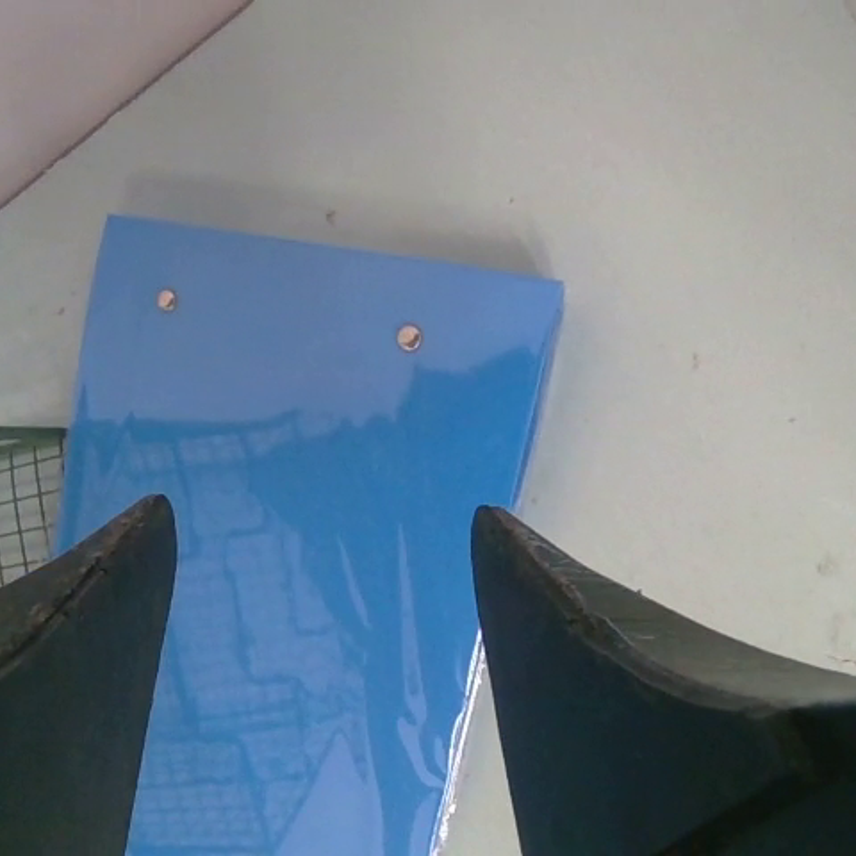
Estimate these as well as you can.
Prompt: How far ahead of the fingertips, in the direction they point, is the blue folder at (x=307, y=393)? Answer in a sentence.
Response: Counting only the direction the gripper points, the blue folder at (x=307, y=393) is ahead of the jaw tips by 8.1 cm.

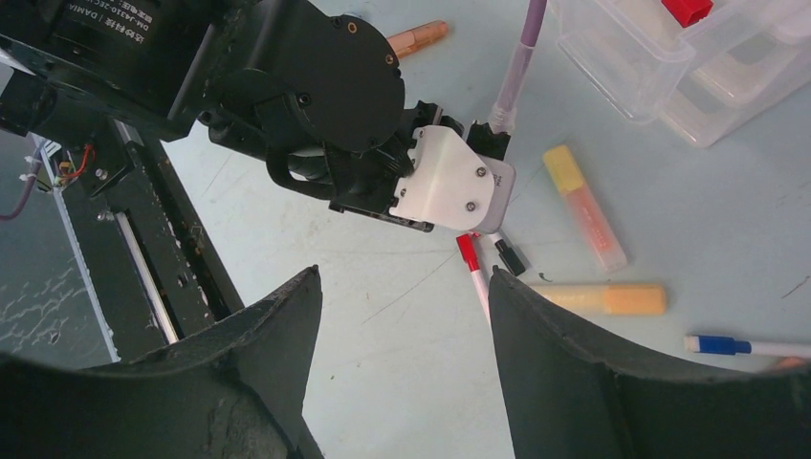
Prompt: How far ahead of the fingertips, in the direction they point, is the red marker at (x=460, y=241)? Answer in a sentence.
Response: Counting only the direction the gripper points, the red marker at (x=460, y=241) is ahead of the jaw tips by 14.3 cm.

